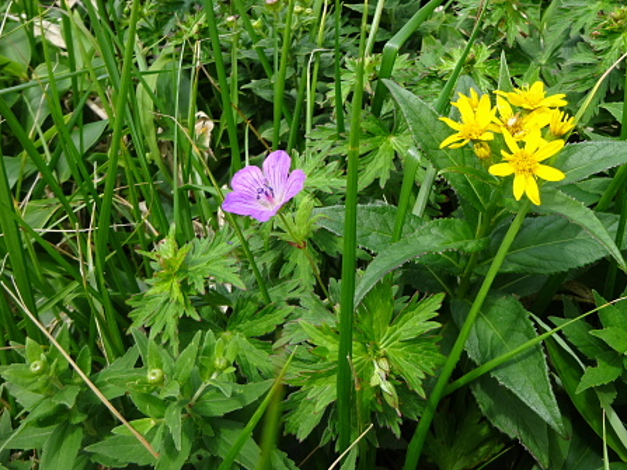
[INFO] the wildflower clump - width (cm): 4
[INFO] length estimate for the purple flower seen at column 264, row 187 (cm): 3
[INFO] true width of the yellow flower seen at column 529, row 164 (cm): 2
